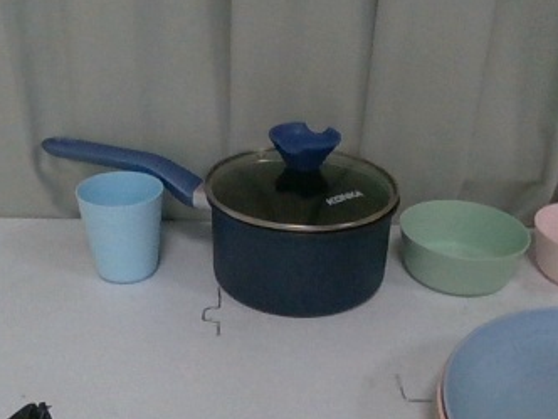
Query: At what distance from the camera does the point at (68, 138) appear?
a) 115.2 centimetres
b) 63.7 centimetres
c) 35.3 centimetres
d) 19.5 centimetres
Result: b
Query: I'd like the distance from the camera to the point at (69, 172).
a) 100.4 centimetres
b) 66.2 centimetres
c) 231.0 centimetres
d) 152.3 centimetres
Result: b
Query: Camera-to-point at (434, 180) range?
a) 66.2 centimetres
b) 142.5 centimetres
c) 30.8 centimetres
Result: a
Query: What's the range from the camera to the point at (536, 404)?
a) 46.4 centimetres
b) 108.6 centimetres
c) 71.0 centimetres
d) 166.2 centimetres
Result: a
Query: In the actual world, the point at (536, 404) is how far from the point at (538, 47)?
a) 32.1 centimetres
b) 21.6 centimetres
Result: a
